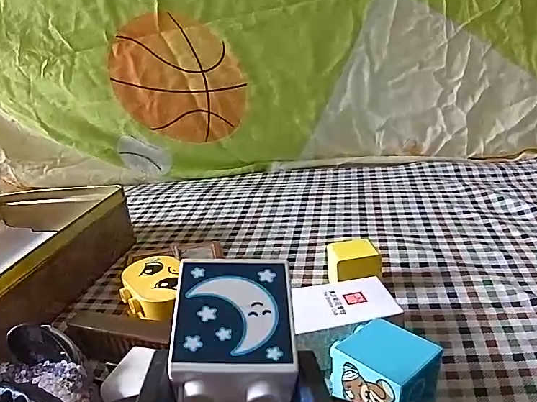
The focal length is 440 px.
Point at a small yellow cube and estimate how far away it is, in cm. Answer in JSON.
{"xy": [355, 258], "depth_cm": 25.6}
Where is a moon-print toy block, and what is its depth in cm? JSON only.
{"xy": [231, 343], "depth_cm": 10.6}
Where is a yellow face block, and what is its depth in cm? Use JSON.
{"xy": [151, 277], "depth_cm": 26.4}
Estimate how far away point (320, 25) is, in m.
0.420
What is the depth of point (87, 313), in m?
0.250
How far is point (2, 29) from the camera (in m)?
0.449
